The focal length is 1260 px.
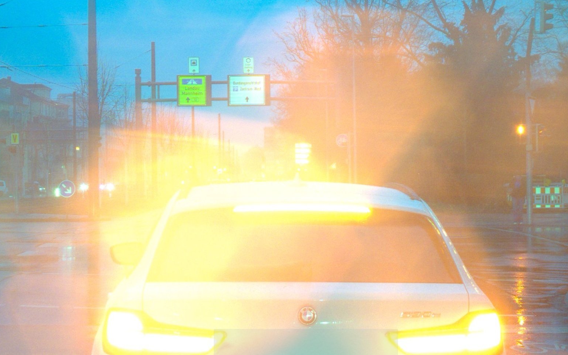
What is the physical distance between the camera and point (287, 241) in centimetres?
493

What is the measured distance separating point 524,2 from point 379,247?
40.7 feet

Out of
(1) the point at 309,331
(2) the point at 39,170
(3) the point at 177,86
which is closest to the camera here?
(1) the point at 309,331

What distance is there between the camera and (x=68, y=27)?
4468cm

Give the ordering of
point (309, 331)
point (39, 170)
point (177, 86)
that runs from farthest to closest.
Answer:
1. point (177, 86)
2. point (39, 170)
3. point (309, 331)

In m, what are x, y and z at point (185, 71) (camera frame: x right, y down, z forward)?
(-5.42, -5.80, 69.18)

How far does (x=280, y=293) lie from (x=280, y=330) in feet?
0.47

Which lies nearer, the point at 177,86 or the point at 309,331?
the point at 309,331

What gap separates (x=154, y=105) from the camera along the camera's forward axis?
6918 centimetres

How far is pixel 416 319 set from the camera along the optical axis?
16.0ft

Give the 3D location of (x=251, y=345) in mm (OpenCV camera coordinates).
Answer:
(-124, 650, 4889)

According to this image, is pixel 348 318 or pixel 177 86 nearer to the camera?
pixel 348 318

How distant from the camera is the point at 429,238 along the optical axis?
4.98 meters

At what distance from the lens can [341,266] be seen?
493 cm

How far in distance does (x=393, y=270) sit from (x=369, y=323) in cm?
22

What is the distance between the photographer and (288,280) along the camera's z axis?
4.89 m

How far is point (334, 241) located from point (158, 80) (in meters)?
64.7

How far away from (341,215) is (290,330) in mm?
575

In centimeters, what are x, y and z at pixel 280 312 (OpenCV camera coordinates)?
(-1, 52, 486)

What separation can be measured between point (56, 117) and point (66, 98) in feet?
2.59

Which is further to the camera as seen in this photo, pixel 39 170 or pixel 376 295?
pixel 39 170

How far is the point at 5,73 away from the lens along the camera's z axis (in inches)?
1910

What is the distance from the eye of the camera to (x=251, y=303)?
4.87 metres
